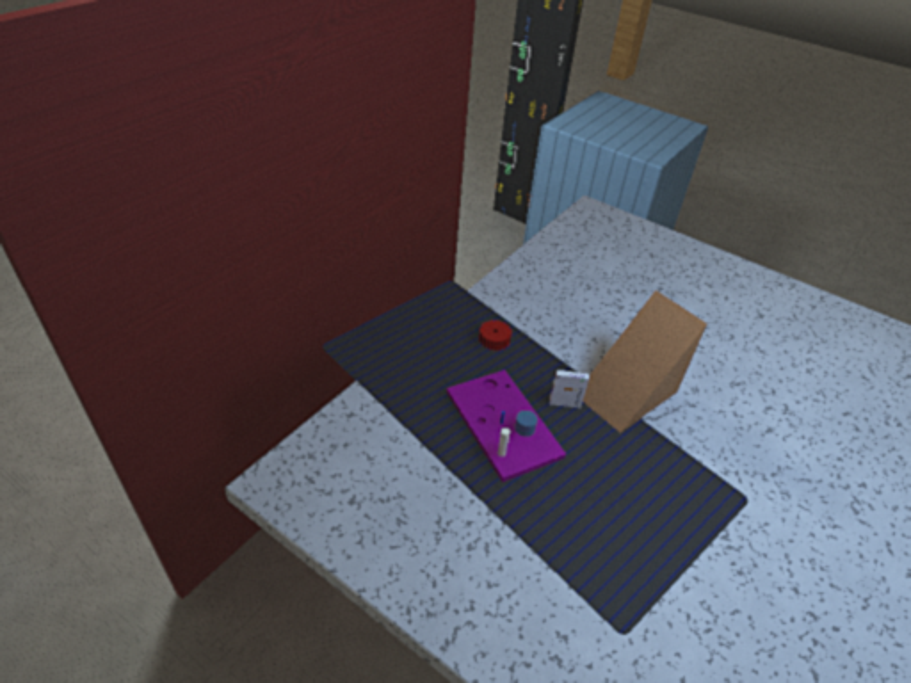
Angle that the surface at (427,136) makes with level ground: 90°
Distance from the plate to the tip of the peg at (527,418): 21 mm
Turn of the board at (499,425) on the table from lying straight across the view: 64°
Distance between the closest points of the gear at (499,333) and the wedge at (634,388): 127 mm
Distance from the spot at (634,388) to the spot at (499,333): 213 mm
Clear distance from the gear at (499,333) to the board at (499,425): 49 mm
